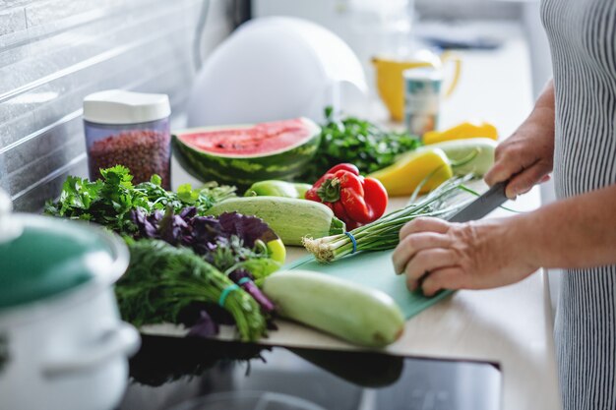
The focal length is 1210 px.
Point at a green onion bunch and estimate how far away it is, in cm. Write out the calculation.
Pixel: (393, 222)
Edges: (314, 256), (467, 191)
Size in the image = √((467 - 314)² + (256 - 191)²) = 166 px
Actual size ≈ 24.1 cm
Depth = focal length × actual size / size in the image = 1210 × 24.1 / 166 = 175.7 cm
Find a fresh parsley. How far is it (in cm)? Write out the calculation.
Pixel: (356, 146)
Edges: (317, 150), (418, 139)
Size in the image = √((418 - 317)² + (150 - 139)²) = 102 px
Actual size ≈ 17.7 cm
Depth = focal length × actual size / size in the image = 1210 × 17.7 / 102 = 210.0 cm
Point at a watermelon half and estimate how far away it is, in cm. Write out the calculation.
Pixel: (247, 151)
Edges: (176, 157), (318, 146)
Size in the image = √((318 - 176)² + (157 - 146)²) = 142 px
Actual size ≈ 23.7 cm
Depth = focal length × actual size / size in the image = 1210 × 23.7 / 142 = 202.0 cm
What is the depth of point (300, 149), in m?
2.022
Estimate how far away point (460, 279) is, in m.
1.515
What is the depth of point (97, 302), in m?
1.236
